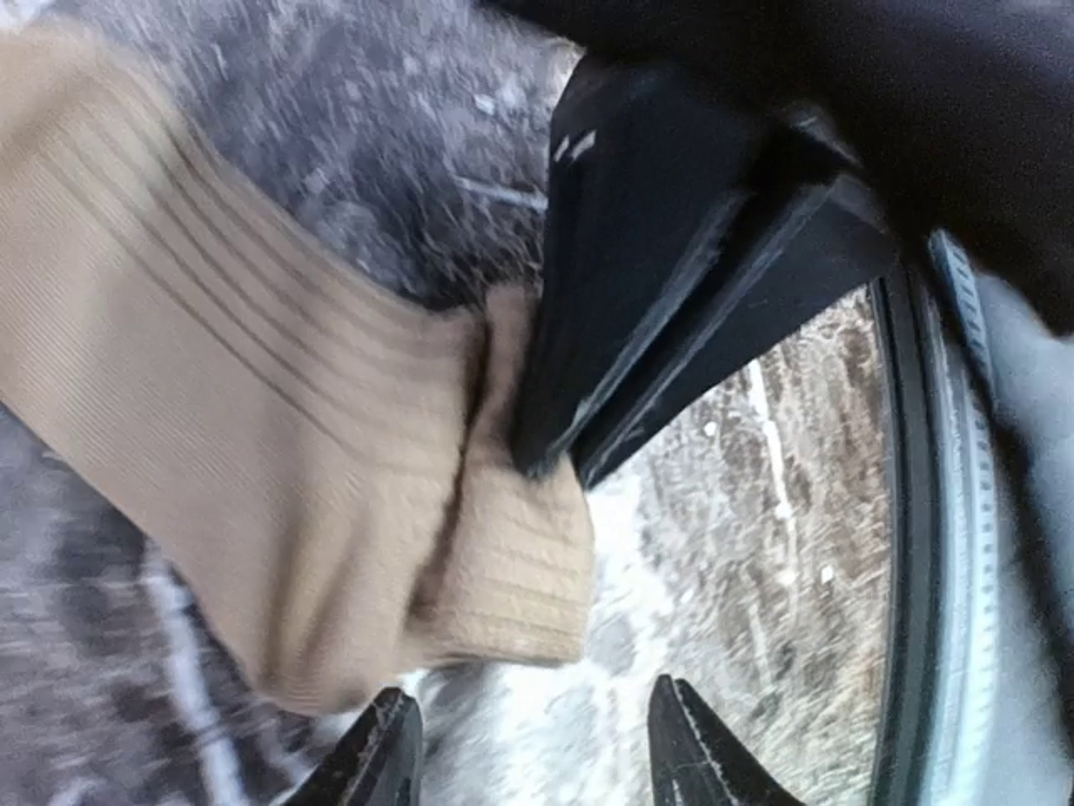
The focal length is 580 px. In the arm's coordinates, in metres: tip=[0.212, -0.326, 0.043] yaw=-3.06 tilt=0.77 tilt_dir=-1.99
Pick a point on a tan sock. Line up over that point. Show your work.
Tan sock: at (292, 423)
Where the gripper would land: (479, 676)
Error right in the picture ≈ -0.042 m
Error up in the picture ≈ 0.055 m
Picture right, in the arm's axes = (cos(yaw), sin(yaw)) = (cos(-3.06), sin(-3.06)) = (-0.997, -0.082)
Picture up, in the arm's axes = (-sin(yaw), cos(yaw)) = (0.082, -0.997)
Move = error right × picture right + error up × picture up = -0.042 × (-0.997, -0.082) + 0.055 × (0.082, -0.997) = (0.046, -0.051) m
New position = tip + move = (0.212, -0.326) + (0.046, -0.051) = (0.258, -0.377) m
Length of the move = √(0.046² + (-0.051)²) = 0.069 m
Lined up before moving (within 0.02 m)? 0.069 ≥ 0.02, so no
